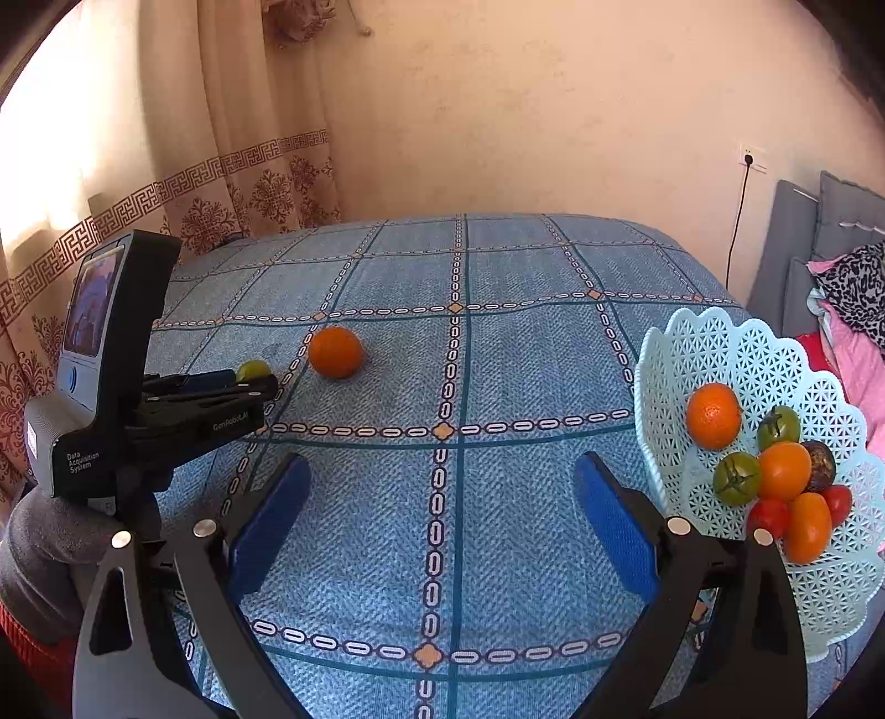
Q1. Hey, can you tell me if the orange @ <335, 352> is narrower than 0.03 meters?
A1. Nope

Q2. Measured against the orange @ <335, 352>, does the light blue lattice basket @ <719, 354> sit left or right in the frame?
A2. Right

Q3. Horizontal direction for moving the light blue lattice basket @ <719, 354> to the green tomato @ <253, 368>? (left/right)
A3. Left

